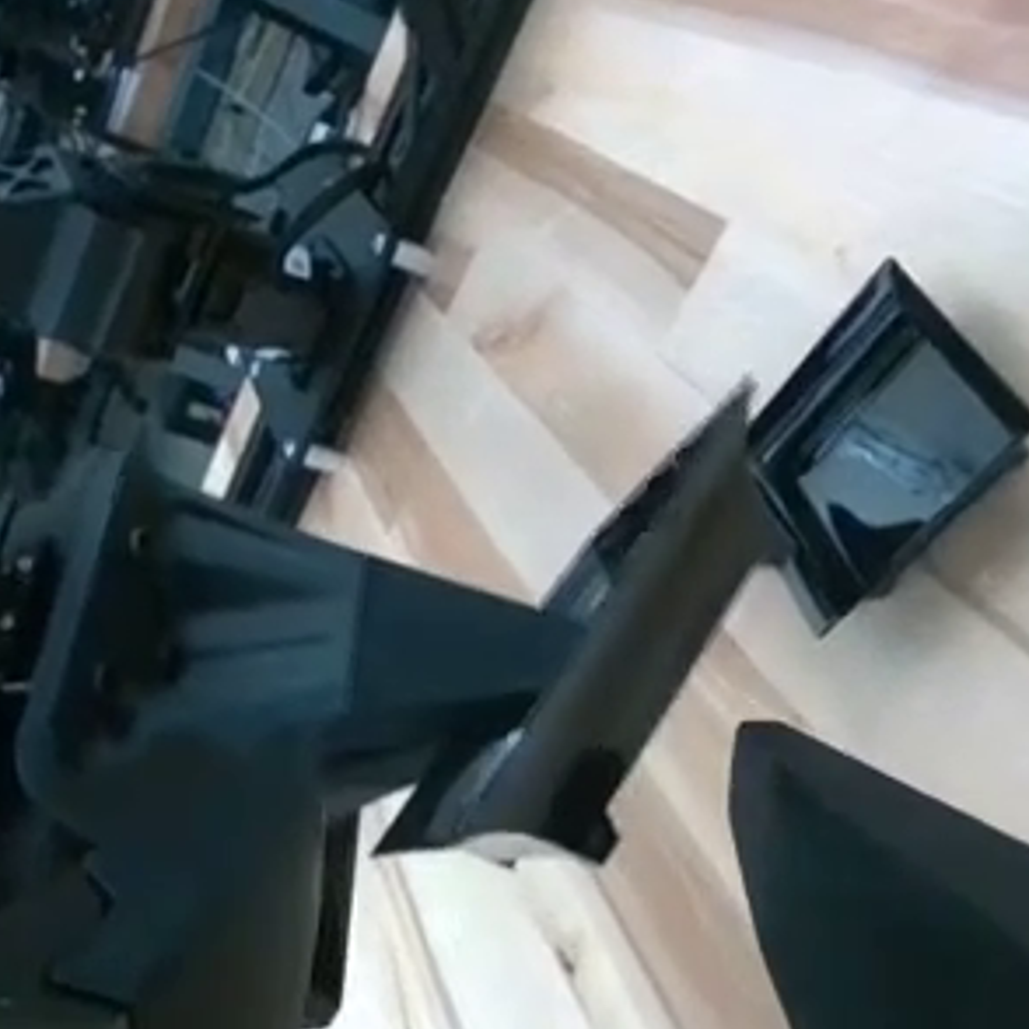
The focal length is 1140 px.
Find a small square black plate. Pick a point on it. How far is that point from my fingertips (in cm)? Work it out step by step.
Where the fingertips would meet: at (536, 784), depth ≈ 11.0 cm
Small square black plate: at (894, 428), depth ≈ 24.8 cm
Forward = object depth − fingertip depth = 24.8 − 11.0 = 13.8 cm
Right of the fingertips ≈ 9.1 cm
Down from the fingertips ≈ -5.3 cm
Total distance = √(forward² + right² + down²) = √(13.8² + 9.1² + (-5.3)²) = 17.4 cm
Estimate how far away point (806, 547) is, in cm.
26.1
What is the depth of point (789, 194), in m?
0.308
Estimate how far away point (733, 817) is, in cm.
10.9
